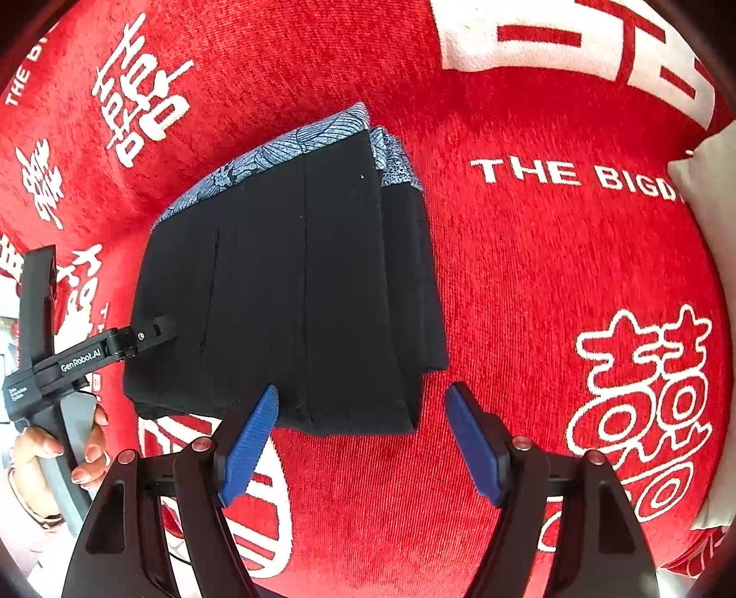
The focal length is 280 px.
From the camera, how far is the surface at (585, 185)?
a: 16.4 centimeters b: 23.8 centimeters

a

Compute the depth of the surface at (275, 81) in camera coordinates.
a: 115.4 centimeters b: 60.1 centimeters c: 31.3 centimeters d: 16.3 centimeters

d

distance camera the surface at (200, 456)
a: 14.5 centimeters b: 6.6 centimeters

b

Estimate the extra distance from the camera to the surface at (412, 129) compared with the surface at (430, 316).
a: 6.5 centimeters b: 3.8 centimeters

a

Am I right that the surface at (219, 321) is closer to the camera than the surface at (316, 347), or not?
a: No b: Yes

a

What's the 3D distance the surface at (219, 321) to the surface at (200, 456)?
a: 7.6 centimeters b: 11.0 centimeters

b

